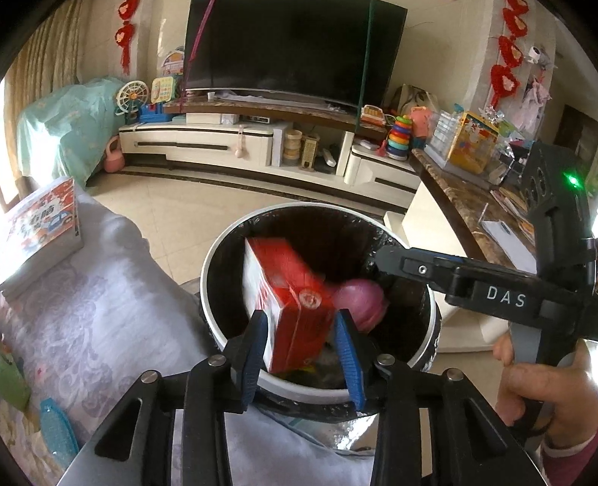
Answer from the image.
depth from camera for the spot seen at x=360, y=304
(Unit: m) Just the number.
0.189
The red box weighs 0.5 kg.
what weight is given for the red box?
The red box weighs 0.5 kg.
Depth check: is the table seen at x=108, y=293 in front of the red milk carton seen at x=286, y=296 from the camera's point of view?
no
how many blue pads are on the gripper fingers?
There are two blue pads on the gripper fingers.
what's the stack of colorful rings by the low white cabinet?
A stacking ring toy
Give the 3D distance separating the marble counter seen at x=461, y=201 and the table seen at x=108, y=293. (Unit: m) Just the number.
0.702
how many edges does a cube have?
A cube has 12 edges.
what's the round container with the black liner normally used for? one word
Trash
